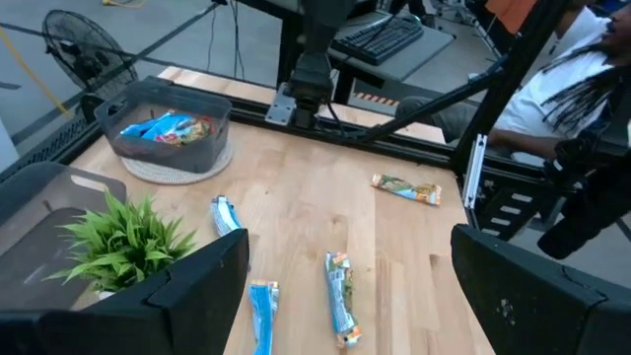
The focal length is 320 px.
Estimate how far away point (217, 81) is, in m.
0.82
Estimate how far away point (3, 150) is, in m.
1.35
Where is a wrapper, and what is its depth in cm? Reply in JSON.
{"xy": [424, 192], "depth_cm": 63.9}
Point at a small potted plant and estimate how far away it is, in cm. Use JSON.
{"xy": [125, 246], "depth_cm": 31.5}
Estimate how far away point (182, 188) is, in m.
0.54
